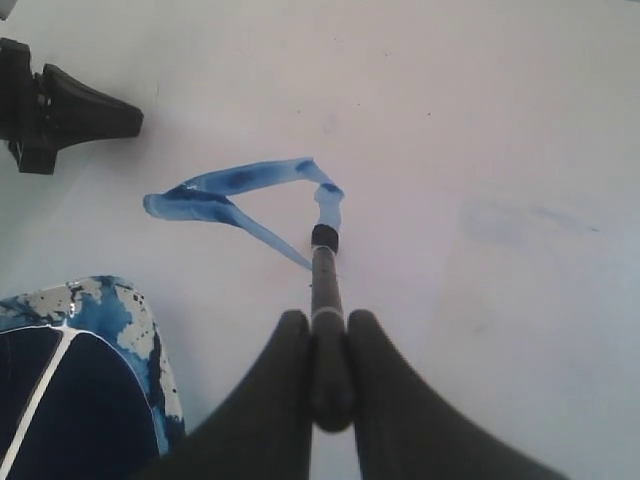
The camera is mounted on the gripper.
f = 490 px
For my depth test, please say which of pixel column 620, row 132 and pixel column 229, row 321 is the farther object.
Pixel column 620, row 132.
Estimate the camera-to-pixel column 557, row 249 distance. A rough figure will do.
0.38m.
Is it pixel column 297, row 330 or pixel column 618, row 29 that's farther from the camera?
Pixel column 618, row 29.
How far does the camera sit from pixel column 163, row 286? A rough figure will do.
0.37m.
